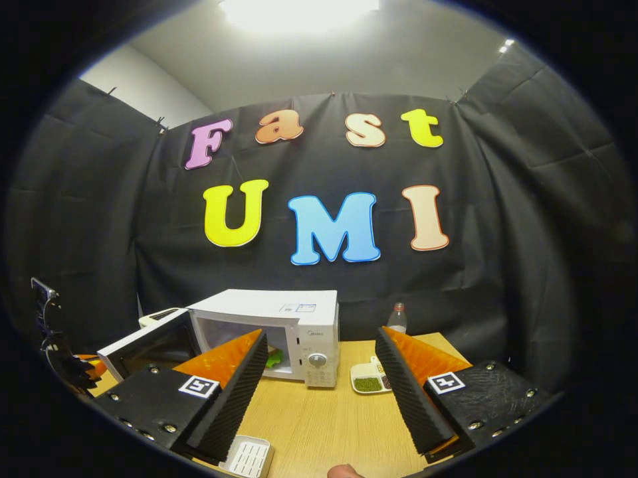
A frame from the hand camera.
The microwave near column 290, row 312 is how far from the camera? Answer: Roughly 48.8 cm
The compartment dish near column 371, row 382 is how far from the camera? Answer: Roughly 42.5 cm
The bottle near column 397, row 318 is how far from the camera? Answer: Roughly 58.2 cm
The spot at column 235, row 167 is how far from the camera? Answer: Roughly 87.4 cm
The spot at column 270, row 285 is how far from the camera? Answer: Roughly 80.0 cm
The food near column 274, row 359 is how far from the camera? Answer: Roughly 50.7 cm
